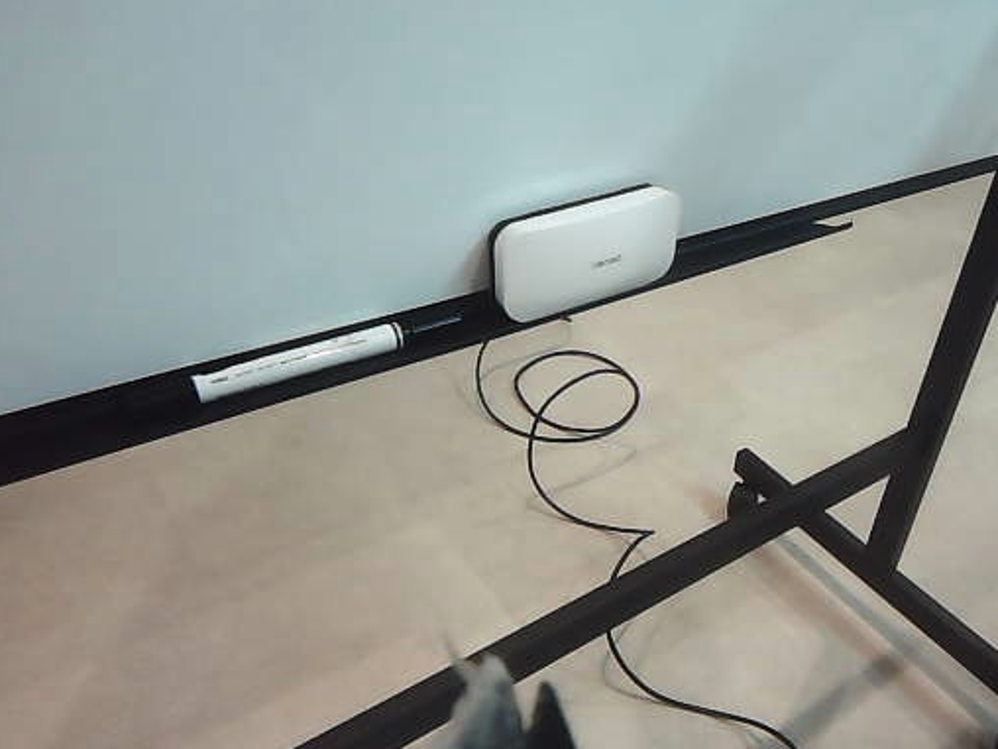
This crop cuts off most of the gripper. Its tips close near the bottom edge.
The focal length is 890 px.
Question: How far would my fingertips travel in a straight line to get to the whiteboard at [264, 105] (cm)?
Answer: My estimate: 37.8 cm.

